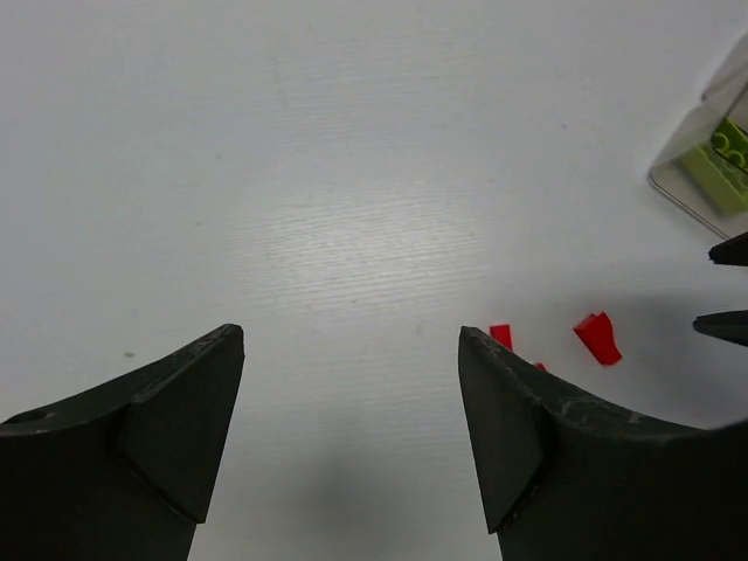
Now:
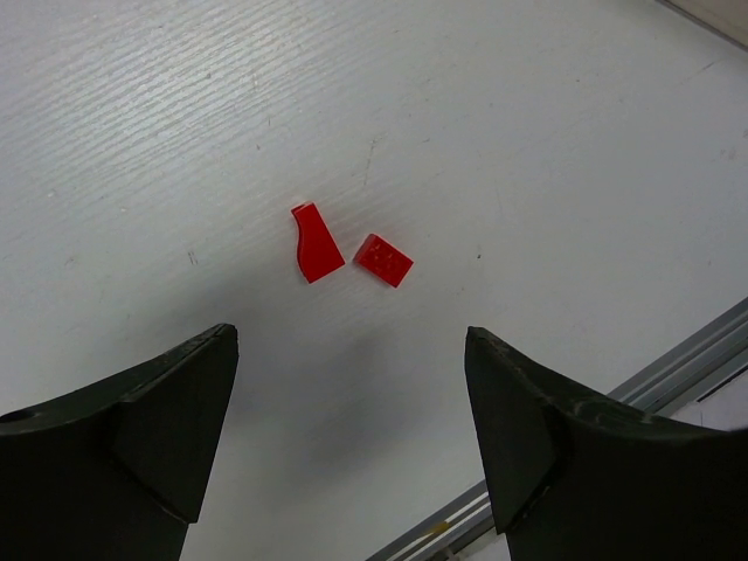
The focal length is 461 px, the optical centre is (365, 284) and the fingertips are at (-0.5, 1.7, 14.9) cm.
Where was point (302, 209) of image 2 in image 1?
[500, 326]
